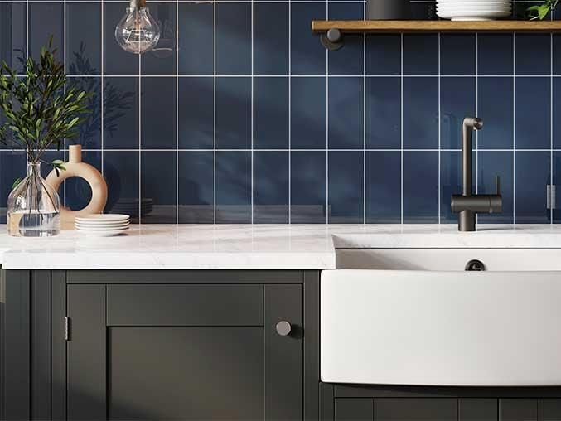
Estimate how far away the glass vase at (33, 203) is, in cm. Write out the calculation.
Endpoints: (33, 161), (33, 236)
True span ≈ 20.9 cm
Span in pixels = 236 − 161 = 75 px
Focal length ≈ 880 px
Depth = focal length × true span ÷ span in pixels = 880 × 20.9 ÷ 75 = 245.2 cm
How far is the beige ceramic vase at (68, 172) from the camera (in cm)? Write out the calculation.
Endpoints: (70, 144), (93, 214)
True span ≈ 22.3 cm
Span in pixels = √((93 − 70)² + (214 − 144)²) = 74 px
Depth = focal length × true span ÷ span in pixels = 880 × 22.3 ÷ 74 = 265.2 cm
